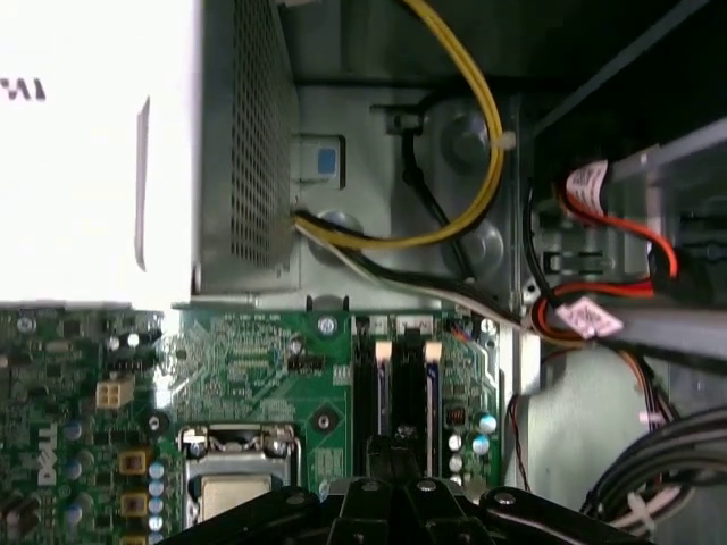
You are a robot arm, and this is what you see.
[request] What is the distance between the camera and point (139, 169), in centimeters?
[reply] 6.1 cm
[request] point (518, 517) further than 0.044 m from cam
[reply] yep
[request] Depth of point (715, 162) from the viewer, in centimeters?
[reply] 12.8 cm
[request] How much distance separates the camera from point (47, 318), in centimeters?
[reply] 19.7 cm
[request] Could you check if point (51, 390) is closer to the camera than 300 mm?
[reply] yep
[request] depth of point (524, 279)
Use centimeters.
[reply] 21.4 cm
